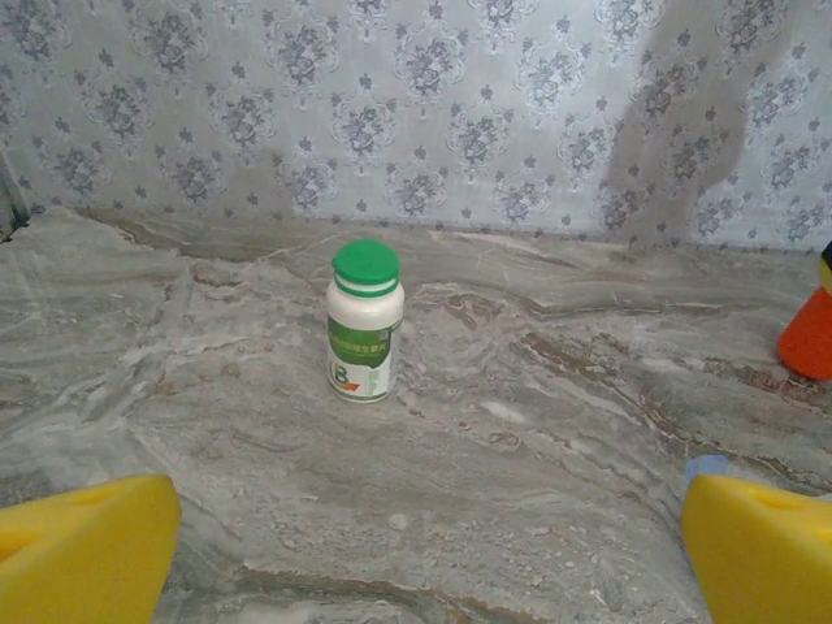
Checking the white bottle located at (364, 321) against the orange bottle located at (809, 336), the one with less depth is the white bottle.
